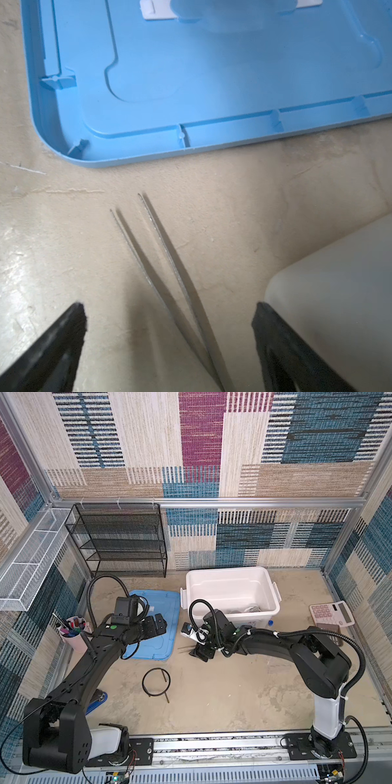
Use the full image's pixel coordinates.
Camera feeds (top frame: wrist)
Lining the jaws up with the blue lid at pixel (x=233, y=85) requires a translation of 2.0 inches right and 3.2 inches up.
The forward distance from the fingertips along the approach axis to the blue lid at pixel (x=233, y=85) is 4.9 inches.
